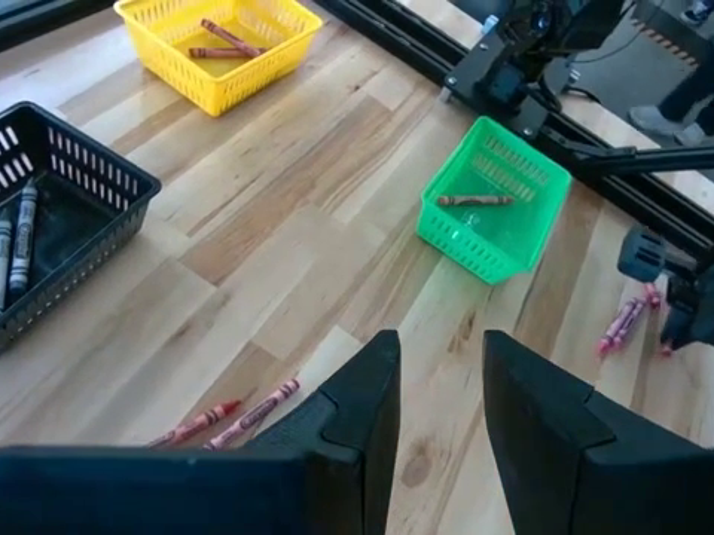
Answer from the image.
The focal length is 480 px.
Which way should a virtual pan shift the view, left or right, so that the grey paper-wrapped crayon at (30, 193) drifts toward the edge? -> Right.
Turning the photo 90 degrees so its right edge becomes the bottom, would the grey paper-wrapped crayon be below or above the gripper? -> Above.
